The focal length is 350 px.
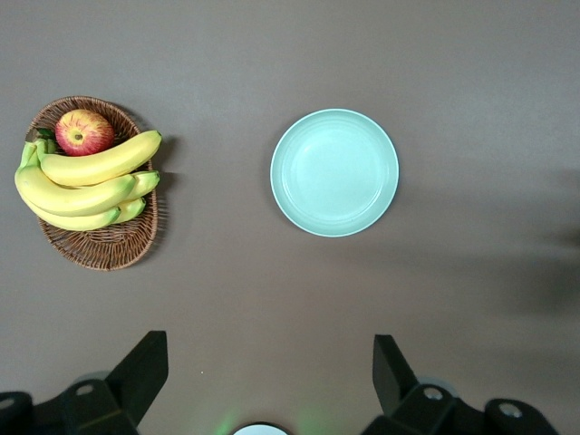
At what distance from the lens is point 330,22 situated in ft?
1.721

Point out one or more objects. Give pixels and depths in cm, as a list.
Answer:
- wicker basket (99, 245): 60.6 cm
- mint-green plate (333, 172): 56.9 cm

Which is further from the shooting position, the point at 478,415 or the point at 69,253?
the point at 69,253

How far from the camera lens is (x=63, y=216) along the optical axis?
0.503 m

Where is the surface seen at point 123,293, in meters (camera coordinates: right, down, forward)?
(-0.308, 0.130, 0.635)

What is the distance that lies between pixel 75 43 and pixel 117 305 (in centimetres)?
44.5

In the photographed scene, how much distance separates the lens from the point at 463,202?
579mm

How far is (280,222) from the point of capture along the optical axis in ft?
1.955

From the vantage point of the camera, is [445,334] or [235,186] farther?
[445,334]

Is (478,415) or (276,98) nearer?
(478,415)

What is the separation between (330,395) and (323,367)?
2.46 inches

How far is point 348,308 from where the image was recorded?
627 mm

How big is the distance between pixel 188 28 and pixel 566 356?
0.856m

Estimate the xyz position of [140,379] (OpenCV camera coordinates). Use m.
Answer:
(-0.054, 0.056, 0.123)

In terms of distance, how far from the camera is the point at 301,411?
677mm

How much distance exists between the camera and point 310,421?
0.681m

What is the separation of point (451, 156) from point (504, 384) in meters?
0.441

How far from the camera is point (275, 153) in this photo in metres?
0.548
